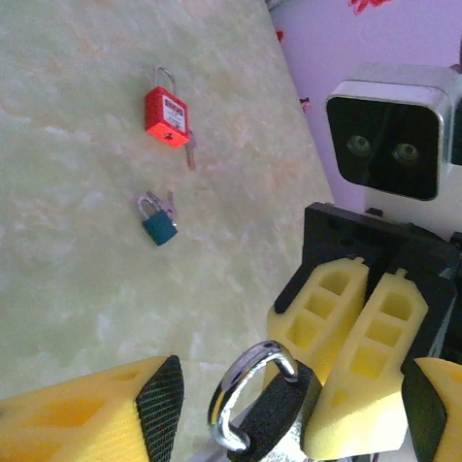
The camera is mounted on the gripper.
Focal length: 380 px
### 7cm of clearance, enough for the red padlock at x=165, y=111?
yes

### How far from the camera would you say the small teal padlock at x=158, y=223 is in centimetres?
roughly 32.0cm

